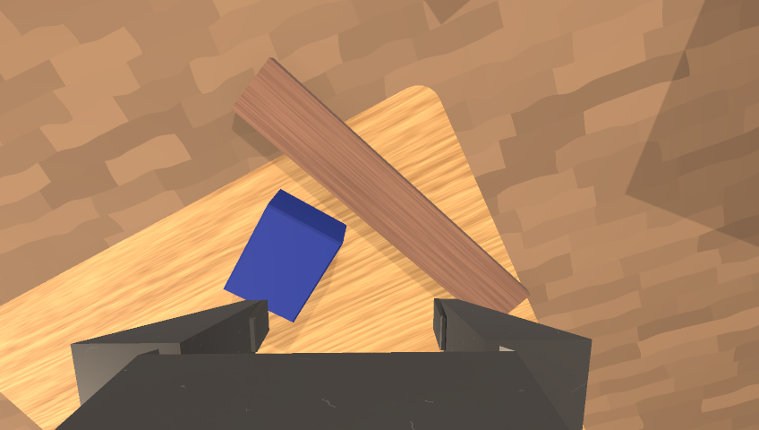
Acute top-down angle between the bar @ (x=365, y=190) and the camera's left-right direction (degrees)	43
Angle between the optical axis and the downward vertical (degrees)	21
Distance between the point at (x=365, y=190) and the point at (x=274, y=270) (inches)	2.6
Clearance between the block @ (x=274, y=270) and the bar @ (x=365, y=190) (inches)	0.4
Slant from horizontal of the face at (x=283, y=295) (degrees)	0
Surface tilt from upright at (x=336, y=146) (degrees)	90
